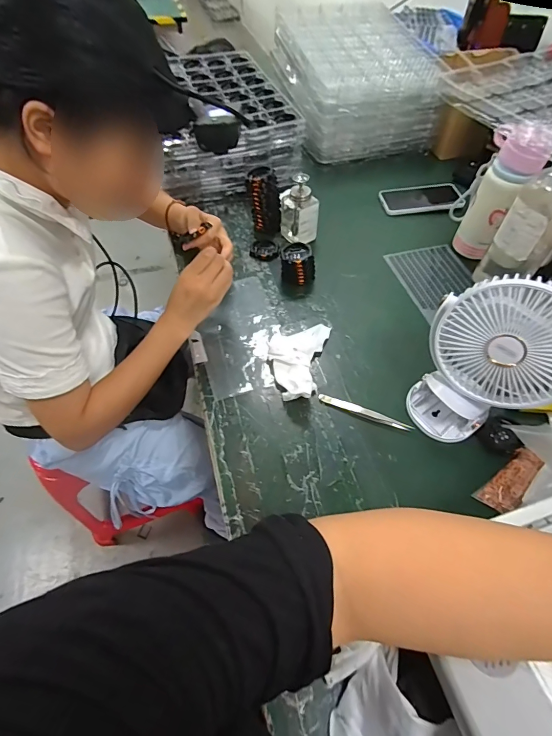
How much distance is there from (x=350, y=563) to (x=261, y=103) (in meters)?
0.927

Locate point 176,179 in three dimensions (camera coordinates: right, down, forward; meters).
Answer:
(-0.201, -0.381, 0.755)

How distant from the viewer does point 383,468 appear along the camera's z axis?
1.541 feet

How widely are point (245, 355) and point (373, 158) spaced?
0.675m

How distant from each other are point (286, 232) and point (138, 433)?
48.4cm

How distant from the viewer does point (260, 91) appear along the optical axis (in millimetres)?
871

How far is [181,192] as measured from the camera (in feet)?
2.572

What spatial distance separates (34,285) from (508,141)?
0.691 metres

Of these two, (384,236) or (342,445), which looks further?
(384,236)

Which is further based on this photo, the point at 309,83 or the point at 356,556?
the point at 309,83

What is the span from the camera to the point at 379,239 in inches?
28.95

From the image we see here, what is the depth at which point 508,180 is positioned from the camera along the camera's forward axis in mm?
579

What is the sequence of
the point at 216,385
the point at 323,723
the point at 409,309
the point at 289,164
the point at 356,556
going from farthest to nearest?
1. the point at 289,164
2. the point at 409,309
3. the point at 216,385
4. the point at 323,723
5. the point at 356,556

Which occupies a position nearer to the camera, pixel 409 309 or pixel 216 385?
pixel 216 385

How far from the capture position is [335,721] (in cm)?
33.2

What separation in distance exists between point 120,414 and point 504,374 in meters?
0.509

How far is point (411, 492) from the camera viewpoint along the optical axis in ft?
1.486

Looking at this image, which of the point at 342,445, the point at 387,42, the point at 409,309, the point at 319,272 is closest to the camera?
the point at 342,445

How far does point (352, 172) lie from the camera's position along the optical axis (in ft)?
3.000

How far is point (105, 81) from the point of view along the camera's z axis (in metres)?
0.372

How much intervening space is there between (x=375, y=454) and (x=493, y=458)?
14.8 cm

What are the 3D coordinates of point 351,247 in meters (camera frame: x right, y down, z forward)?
(0.148, -0.235, 0.725)

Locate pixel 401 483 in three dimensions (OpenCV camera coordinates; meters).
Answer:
(0.154, 0.141, 0.460)
